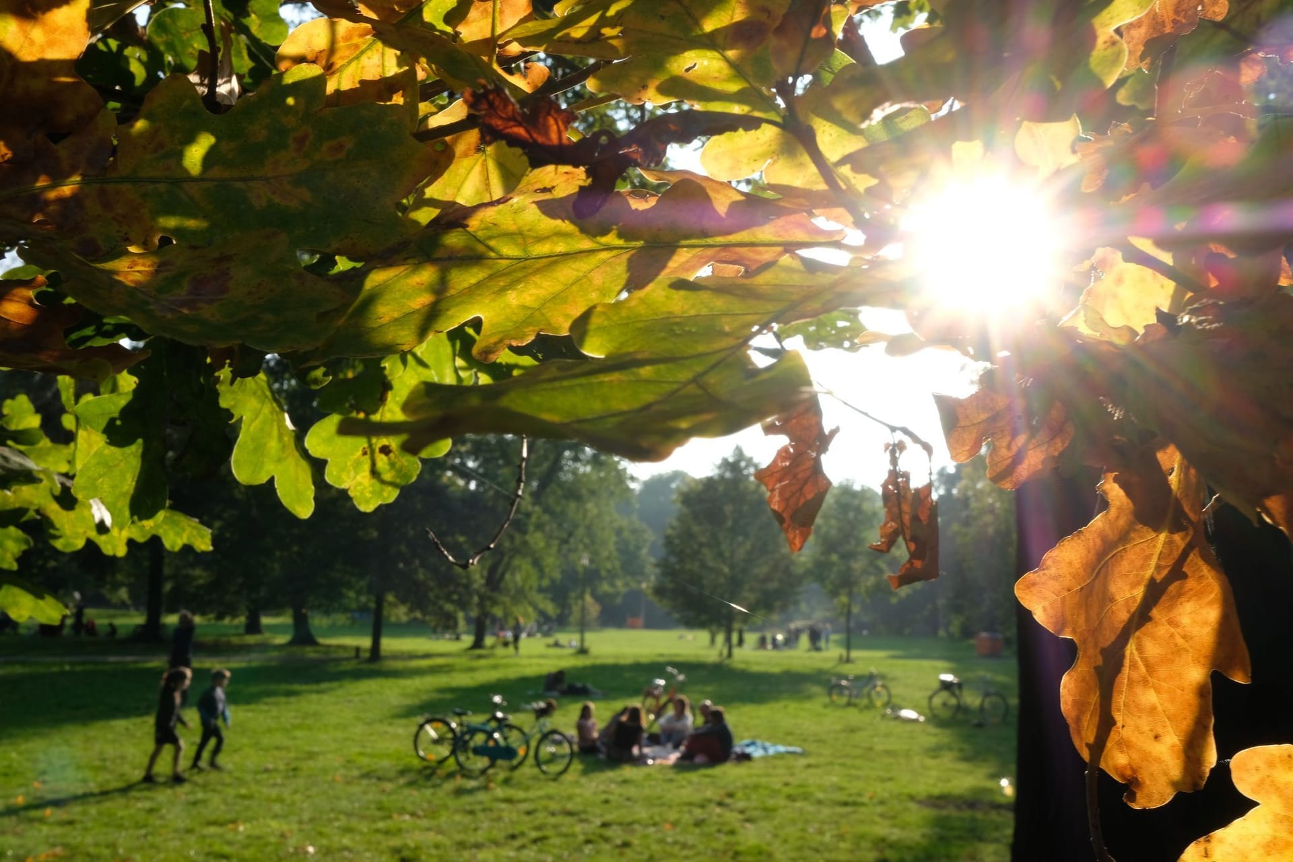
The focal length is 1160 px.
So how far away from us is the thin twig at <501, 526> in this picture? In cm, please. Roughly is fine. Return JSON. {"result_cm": 42}
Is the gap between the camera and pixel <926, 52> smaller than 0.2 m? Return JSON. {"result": false}
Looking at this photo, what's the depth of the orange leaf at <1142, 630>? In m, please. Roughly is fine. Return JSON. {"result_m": 0.35}
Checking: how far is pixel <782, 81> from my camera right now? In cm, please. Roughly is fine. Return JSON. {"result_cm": 35}
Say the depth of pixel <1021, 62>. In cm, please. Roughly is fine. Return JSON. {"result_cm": 33}
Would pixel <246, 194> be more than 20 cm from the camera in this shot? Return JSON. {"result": true}
